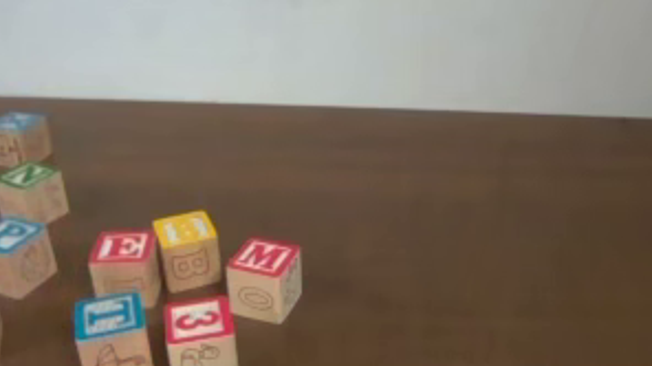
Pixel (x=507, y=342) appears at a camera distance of 36.2 cm.
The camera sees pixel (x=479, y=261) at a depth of 42.7 cm.
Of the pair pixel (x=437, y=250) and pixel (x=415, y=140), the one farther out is pixel (x=415, y=140).
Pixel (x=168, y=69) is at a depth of 63.4 cm.
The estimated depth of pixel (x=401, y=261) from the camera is 42.8 cm.
